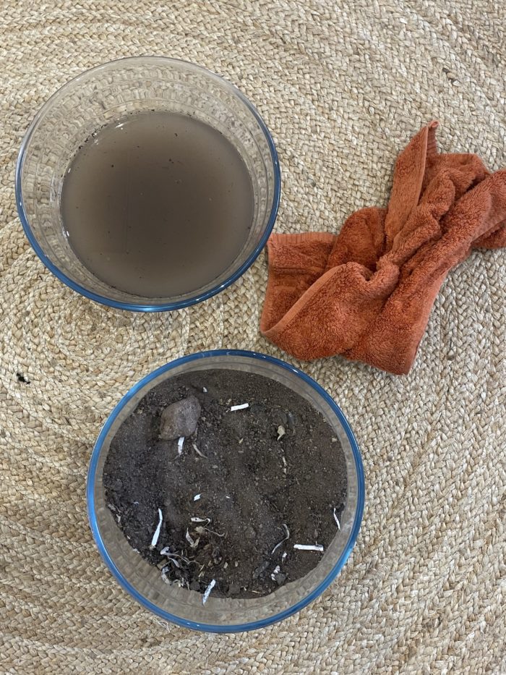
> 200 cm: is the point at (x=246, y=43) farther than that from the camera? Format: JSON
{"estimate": false}
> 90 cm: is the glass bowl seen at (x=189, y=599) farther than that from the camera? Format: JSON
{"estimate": false}
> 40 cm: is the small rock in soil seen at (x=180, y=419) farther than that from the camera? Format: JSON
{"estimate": true}
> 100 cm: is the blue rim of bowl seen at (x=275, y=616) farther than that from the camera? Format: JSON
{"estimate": false}
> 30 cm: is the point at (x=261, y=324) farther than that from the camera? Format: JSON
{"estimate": true}
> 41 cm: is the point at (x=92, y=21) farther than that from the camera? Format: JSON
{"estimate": true}
